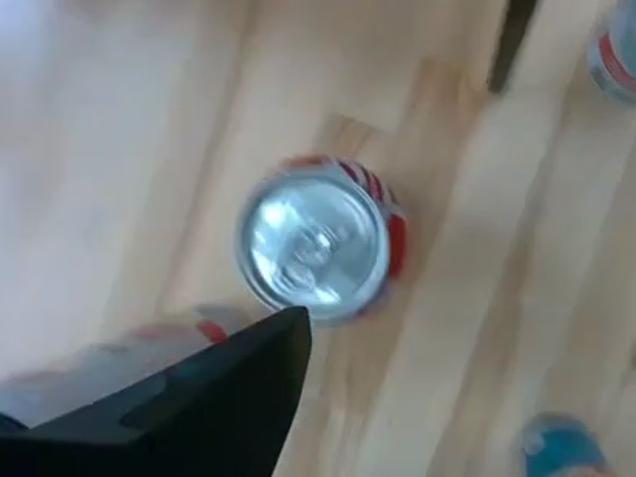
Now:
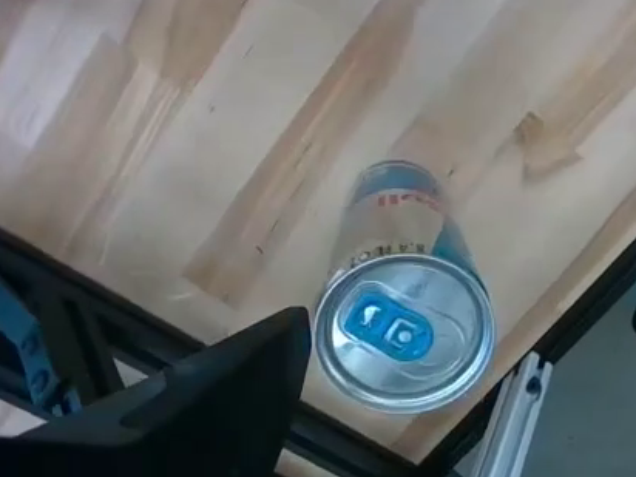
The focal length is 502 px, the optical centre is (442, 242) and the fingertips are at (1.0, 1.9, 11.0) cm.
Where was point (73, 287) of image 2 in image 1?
out of view
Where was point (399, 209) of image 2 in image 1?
out of view
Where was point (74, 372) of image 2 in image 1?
out of view
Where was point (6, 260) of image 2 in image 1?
out of view
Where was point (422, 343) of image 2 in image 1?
out of view
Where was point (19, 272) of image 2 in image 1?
out of view
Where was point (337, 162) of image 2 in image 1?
[495, 429]
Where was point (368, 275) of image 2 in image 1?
out of view
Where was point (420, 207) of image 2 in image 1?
out of view
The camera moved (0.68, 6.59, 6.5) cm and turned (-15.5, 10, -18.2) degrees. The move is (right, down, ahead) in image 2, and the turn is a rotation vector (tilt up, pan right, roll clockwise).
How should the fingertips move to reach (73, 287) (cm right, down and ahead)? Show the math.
Match in image 1: out of view, so can't triangulate
Estimated depth ≈ 24.4 cm
Right of the camera ≈ -18.2 cm
Down from the camera ≈ 2.2 cm
From the fingertips = (right, down, depth) - fingertips = (-18.2, 2.2, 24.4) - (1.0, 1.9, 11.0) = (-19.2, 0.3, 13.4) cm
If I closed now, would that point be between the fingertips? no
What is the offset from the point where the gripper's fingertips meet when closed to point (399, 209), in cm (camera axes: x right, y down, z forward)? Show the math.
Match in image 1: out of view, so can't triangulate
Estimated depth ≈ 16.4 cm
Right of the camera = (x - centre x) * depth / focal length = (399 - 442) * 16.4 / 502 = -1.4 cm
Down from the camera = (y - centre y) * depth / focal length = (209 - 242) * 16.4 / 502 = -1.1 cm
From the fingertips = (right, down, depth) - fingertips = (-1.4, -1.1, 16.4) - (1.0, 1.9, 11.0) = (-2.4, -3.0, 5.4) cm
If I closed now, would that point be between the fingertips? no
